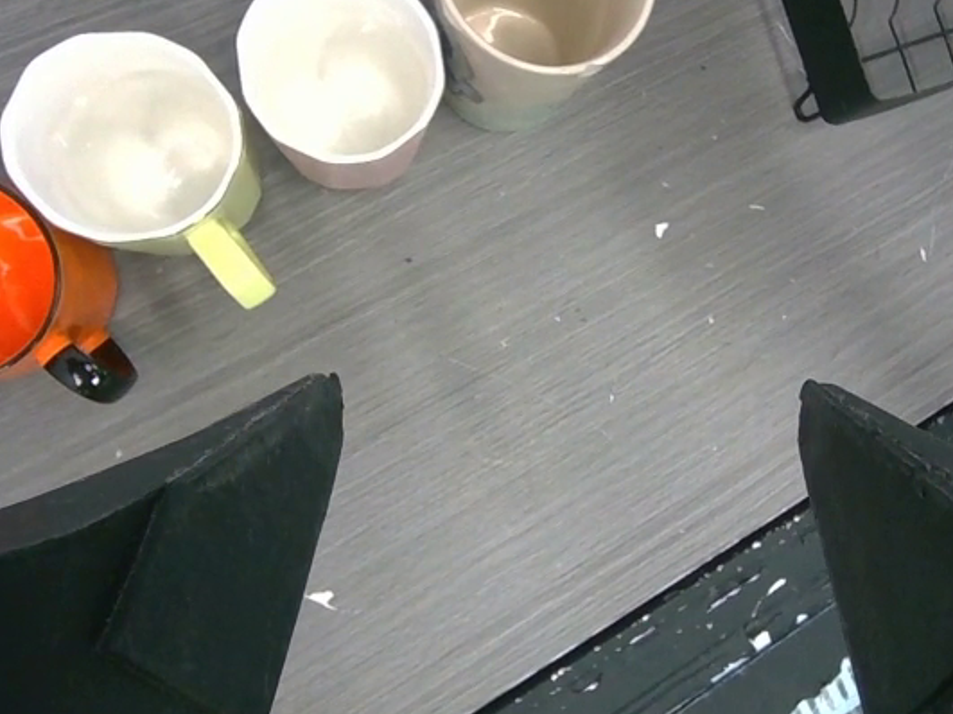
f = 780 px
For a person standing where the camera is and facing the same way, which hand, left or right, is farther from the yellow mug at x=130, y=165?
right

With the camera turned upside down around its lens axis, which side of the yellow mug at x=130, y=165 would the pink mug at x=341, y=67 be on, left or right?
left

